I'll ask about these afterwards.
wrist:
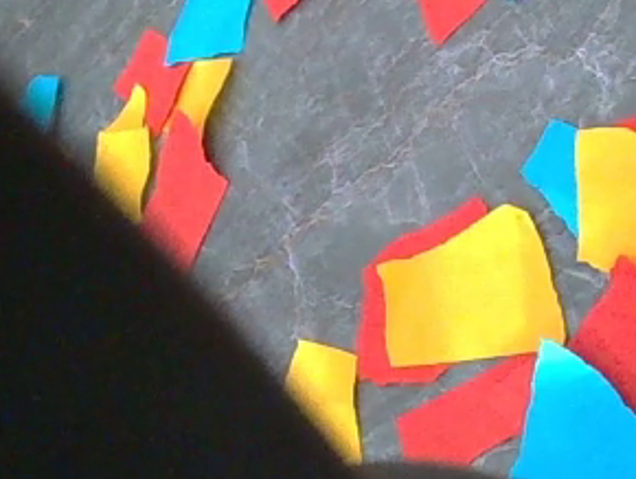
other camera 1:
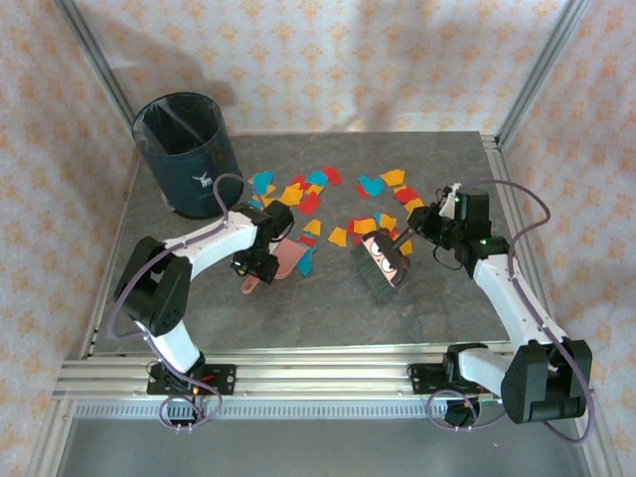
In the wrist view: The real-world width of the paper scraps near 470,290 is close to 4.4 centimetres.
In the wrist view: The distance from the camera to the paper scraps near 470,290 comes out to 29.5 centimetres.
